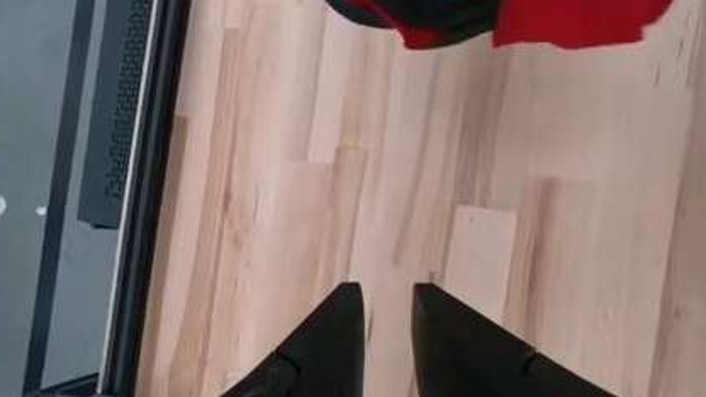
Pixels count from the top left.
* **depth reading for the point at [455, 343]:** 0.077 m
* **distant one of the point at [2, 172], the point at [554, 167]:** the point at [2, 172]
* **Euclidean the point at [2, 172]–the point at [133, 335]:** 1.546 m
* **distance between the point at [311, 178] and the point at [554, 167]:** 0.177 m
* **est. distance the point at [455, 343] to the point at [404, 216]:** 0.326 m
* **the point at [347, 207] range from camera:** 0.417 m
